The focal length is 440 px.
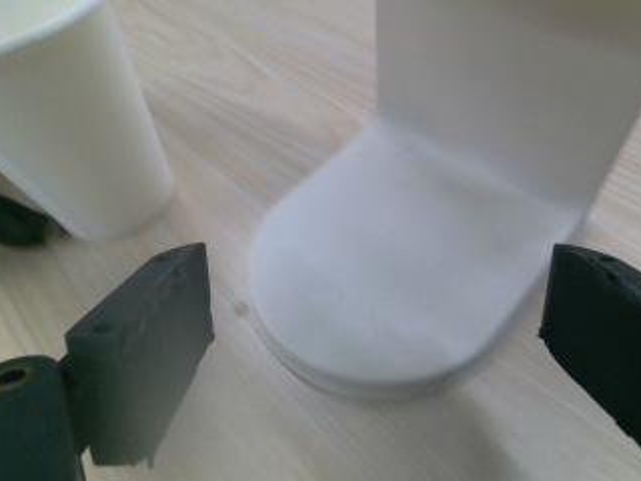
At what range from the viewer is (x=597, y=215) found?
177 mm

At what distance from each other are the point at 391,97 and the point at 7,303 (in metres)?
0.19

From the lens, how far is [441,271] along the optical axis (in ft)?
0.53

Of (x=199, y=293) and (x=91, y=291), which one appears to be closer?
(x=199, y=293)

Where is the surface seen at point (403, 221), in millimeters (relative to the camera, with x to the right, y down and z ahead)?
(35, -8, 180)

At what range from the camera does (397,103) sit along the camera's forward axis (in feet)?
0.66

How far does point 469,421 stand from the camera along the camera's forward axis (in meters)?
0.13

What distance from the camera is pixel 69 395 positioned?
6.6cm

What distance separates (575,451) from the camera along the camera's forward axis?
125mm

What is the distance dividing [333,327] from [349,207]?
0.06 meters

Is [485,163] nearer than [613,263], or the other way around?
[613,263]

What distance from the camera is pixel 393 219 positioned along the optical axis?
0.18 metres

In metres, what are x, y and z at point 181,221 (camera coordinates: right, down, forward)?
(-0.063, -0.009, 0.201)

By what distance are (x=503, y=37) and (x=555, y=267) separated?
0.10 meters

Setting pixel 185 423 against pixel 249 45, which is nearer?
pixel 185 423

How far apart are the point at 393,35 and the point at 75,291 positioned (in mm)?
170

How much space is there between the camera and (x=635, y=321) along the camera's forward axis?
71 mm
